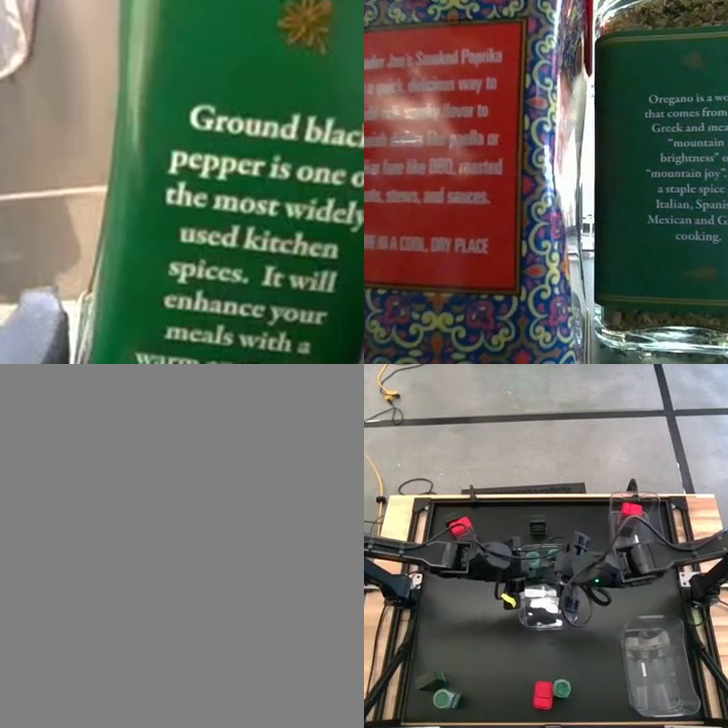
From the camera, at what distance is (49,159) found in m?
0.377

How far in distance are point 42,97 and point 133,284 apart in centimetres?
35.1

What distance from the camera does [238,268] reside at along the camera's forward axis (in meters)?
0.066

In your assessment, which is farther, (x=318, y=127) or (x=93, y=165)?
(x=93, y=165)

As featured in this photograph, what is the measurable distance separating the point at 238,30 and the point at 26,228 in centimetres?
23.0

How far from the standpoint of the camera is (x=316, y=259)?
0.215 feet

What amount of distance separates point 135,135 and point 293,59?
15mm

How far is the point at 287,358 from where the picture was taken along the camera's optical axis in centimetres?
6.9

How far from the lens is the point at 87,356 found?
0.072 metres

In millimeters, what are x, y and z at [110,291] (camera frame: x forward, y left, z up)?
(67, 7, -11)

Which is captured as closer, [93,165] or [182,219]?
[182,219]

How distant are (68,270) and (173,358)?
241 millimetres

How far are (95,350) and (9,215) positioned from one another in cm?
20.7

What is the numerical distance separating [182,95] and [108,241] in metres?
0.017

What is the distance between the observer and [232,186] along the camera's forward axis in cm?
6.3

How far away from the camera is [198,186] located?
6.3 centimetres

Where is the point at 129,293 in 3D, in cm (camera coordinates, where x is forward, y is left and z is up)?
(6.6, 0.5, -1.1)

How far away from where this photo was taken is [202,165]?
2.46 inches

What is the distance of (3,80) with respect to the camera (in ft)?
1.353

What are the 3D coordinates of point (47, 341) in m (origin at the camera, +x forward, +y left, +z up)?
(0.081, 0.016, -0.019)

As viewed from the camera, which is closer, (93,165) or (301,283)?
(301,283)
